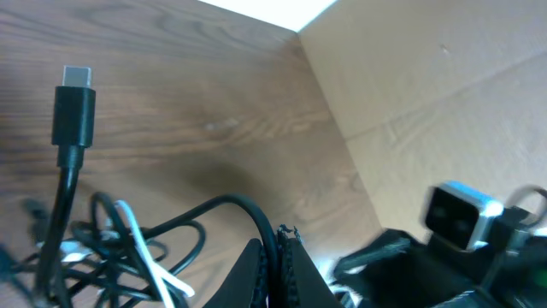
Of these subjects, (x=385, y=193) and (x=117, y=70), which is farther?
(x=385, y=193)

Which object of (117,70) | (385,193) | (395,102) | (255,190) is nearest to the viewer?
(117,70)

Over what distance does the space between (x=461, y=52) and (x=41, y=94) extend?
34.40 inches

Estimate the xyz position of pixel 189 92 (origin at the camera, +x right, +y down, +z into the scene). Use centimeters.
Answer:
(-16.0, -11.3, 51.2)

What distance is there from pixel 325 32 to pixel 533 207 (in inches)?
29.55

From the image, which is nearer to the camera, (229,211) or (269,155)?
(229,211)

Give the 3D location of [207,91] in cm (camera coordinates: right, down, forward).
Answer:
(-13.5, -12.3, 54.6)

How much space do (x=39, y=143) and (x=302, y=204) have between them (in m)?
0.480

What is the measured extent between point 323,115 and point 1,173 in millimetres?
756

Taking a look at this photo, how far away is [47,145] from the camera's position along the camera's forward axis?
1.056 feet

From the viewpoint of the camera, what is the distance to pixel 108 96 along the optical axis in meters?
0.398

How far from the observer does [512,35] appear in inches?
25.54

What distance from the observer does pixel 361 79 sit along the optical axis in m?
0.867

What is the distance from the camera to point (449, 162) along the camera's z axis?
0.765 meters

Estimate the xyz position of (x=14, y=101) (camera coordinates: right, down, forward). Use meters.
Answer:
(-0.299, -0.060, 0.314)

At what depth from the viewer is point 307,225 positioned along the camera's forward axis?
0.624 metres

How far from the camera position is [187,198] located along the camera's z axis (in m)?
0.431

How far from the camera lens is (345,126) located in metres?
0.922

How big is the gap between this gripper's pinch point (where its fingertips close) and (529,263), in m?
0.238

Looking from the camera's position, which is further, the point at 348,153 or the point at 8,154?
the point at 348,153

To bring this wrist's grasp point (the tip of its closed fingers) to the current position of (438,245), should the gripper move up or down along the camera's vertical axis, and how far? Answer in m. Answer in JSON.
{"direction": "down", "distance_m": 0.041}

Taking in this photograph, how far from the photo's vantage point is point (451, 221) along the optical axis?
0.208m

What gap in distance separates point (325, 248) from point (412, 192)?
0.370m

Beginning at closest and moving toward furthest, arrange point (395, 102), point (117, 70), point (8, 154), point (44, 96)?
point (8, 154)
point (44, 96)
point (117, 70)
point (395, 102)

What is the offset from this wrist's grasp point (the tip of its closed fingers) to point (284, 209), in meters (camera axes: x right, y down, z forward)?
(0.018, 0.082, 0.492)

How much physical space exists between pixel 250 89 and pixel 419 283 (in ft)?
1.757

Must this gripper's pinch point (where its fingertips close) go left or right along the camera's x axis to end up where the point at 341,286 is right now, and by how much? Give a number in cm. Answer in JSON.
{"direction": "right", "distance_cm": 5.3}
